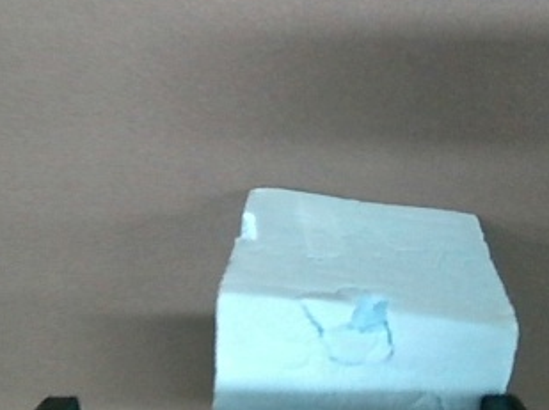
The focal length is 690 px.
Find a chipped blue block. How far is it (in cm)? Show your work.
Position in the image: (368, 323)
Opposite edges: (217, 352), (504, 386)
Span in the image = √((504 − 217)² + (386 − 352)²) = 289 px
Real span ≈ 6.0 cm
Depth = focal length × real span ÷ span in the image = 690 × 6.0 ÷ 289 = 14.3 cm
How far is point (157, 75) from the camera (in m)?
0.177
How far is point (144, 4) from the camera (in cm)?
17.1
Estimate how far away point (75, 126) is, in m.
0.182
